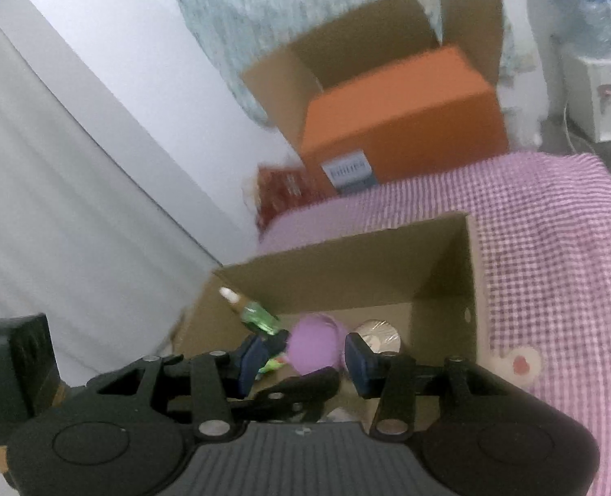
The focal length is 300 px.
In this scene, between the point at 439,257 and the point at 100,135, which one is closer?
the point at 439,257

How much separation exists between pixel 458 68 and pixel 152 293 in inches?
50.15

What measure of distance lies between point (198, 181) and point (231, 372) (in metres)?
1.01

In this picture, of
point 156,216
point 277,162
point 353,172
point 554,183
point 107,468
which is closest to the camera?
point 107,468

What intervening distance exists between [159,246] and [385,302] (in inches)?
43.73

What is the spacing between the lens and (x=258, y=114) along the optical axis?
129.9cm

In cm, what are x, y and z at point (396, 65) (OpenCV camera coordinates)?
(20.4, -41.8, 57.8)

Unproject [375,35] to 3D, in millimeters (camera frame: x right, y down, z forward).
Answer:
(191, -595, 677)

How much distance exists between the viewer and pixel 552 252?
9.25 inches

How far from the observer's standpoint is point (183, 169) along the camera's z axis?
3.156ft

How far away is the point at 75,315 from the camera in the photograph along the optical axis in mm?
855

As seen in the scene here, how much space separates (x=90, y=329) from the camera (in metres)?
0.90

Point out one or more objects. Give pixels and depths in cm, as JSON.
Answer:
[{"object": "box", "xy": [347, 267], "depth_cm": 29.2}, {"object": "bottle", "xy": [257, 317], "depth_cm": 36.4}]

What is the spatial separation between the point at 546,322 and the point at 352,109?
53.1cm

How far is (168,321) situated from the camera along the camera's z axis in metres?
1.20

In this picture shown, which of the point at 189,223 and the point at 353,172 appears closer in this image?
the point at 353,172

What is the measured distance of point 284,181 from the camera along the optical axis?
113.1 centimetres

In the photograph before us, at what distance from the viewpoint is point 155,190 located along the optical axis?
1061mm
